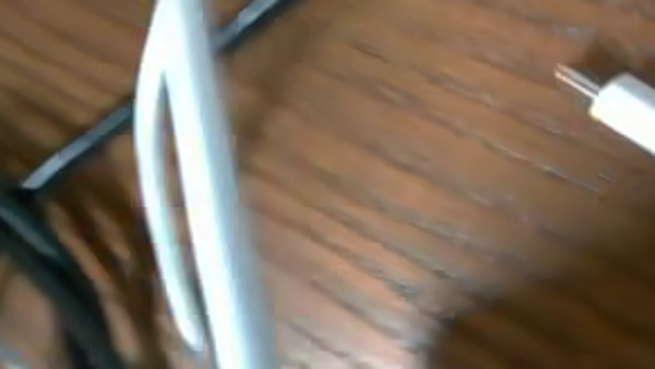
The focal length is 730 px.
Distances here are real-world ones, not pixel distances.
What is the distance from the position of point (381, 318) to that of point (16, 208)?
73mm

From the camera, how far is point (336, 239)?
0.388 ft

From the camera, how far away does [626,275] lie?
0.10 meters

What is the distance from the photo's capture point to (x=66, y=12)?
0.14 m

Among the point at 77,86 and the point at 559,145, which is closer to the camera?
the point at 559,145

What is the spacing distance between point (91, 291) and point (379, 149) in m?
0.06

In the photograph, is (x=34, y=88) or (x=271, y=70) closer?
(x=271, y=70)

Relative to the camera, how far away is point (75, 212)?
140mm

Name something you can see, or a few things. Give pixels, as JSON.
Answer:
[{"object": "white cable", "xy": [210, 232]}]

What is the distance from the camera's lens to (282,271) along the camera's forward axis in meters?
0.12

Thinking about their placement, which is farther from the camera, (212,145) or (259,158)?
(259,158)

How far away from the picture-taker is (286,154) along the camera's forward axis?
0.401ft

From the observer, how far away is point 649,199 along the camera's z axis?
0.330 feet

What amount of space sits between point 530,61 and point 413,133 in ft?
0.07

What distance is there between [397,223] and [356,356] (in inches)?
0.89

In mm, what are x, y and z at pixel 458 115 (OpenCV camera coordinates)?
(19, -10, 111)

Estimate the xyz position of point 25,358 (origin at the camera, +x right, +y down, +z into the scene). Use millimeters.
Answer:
(-62, 36, 145)

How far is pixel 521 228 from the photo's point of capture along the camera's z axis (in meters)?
0.11
